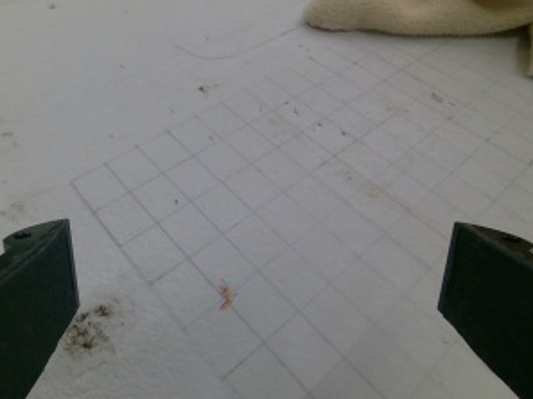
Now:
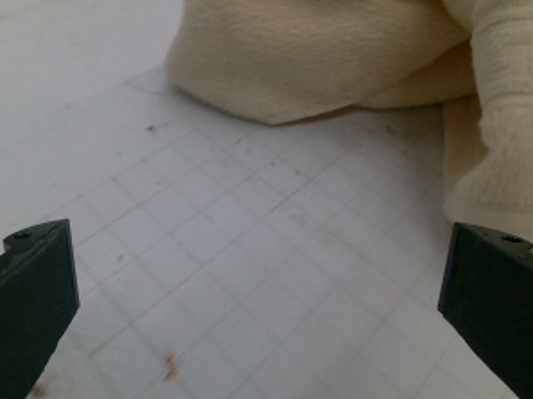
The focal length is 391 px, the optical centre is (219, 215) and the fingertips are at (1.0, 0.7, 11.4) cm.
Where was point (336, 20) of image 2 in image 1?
out of view
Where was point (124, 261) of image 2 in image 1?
[181, 203]
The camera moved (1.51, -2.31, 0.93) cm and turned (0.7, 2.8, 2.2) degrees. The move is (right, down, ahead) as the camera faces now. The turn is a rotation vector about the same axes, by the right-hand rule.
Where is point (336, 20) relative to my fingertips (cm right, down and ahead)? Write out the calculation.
Same point in image 1: out of view, so can't triangulate
Depth ≈ 20.2 cm
Right of the camera = (x − centre x) × depth ÷ focal length = (336 − 219) × 20.2 ÷ 391 = 6.0 cm
Down from the camera = (y − centre y) × depth ÷ focal length = (20 − 215) × 20.2 ÷ 391 = -10.1 cm
Offset = (right, down, depth) − fingertips = (6.0, -10.1, 20.2) − (1.0, 0.7, 11.4) = (5.0, -10.8, 8.8) cm
Between the fingers? no
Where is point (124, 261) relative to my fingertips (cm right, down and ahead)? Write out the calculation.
Same point in image 1: (181, 203)
Lens distortion: small
With the camera's turn undone = (181, 203) rotated by (-0.7, -2.8, -2.2) degrees = (161, 210)
Shift in y = 210 − 261 = -51 px
Pixels from centre = 210 − 215 = -5 px
Depth = (focal length × move down − pixels from centre × move ahead) ÷ shift = (391 × (-2.31) − (-5) × 0.93) ÷ (-51) = (-903.21 − (-4.65)) ÷ (-51) = -898.56 ÷ (-51) = 17.6 cm
Right of the camera = (x − centre x) × depth ÷ focal length = (124 − 219) × 17.6 ÷ 391 = -4.3 cm
Down from the camera = (y − centre y) × depth ÷ focal length = (261 − 215) × 17.6 ÷ 391 = 2.1 cm
Offset = (right, down, depth) − fingertips = (-4.3, 2.1, 17.6) − (1.0, 0.7, 11.4) = (-5.3, 1.4, 6.2) cm
Between the fingers? no
